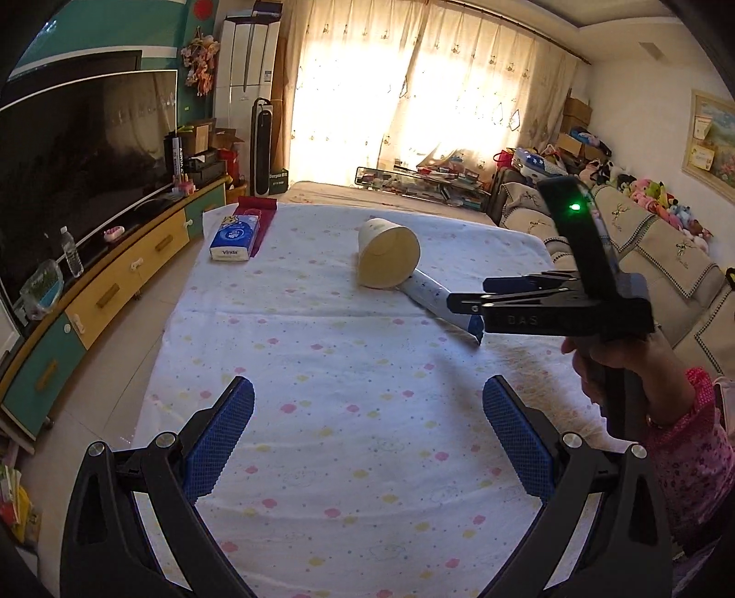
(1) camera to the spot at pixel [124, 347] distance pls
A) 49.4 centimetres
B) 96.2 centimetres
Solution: B
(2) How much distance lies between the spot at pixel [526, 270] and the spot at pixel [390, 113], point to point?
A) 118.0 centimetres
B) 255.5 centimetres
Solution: B
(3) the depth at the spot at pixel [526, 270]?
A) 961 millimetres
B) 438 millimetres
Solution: B
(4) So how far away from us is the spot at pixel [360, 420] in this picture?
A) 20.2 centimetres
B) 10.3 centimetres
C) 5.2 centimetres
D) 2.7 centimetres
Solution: A
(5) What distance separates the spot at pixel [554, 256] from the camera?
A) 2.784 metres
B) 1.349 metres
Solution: B
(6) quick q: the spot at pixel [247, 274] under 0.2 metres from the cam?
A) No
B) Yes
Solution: A
